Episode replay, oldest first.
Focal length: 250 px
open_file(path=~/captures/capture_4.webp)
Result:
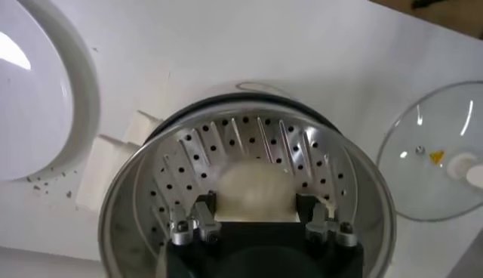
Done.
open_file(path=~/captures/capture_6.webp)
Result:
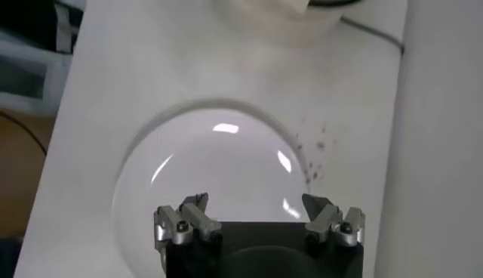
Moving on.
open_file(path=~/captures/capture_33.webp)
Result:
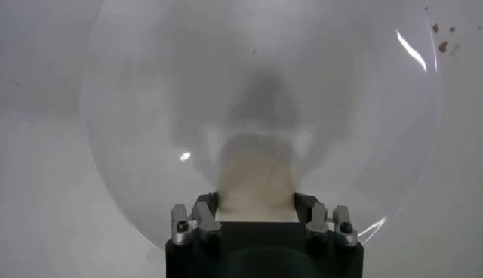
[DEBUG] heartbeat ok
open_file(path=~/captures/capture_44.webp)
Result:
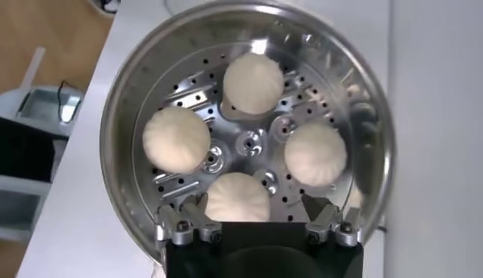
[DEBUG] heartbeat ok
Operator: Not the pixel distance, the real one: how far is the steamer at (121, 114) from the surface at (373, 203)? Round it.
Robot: About 27 centimeters.
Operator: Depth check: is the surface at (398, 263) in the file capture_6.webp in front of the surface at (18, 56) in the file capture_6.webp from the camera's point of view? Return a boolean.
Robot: True
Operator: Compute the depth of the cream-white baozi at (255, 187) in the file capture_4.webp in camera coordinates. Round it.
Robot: About 22 centimeters.
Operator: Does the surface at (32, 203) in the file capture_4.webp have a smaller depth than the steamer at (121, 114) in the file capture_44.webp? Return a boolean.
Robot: False
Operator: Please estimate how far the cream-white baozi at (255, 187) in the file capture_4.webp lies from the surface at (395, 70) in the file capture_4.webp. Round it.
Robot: About 35 centimeters.
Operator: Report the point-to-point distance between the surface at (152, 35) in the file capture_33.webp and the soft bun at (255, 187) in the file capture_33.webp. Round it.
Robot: About 16 centimeters.
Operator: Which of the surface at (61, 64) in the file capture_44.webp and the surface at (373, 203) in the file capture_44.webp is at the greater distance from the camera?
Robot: The surface at (61, 64) in the file capture_44.webp.
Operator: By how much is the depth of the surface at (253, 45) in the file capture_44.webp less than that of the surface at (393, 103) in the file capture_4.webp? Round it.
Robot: 9 centimeters.
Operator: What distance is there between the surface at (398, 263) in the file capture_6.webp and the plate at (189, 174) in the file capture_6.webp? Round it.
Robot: About 41 centimeters.
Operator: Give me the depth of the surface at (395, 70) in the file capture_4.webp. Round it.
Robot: About 41 centimeters.
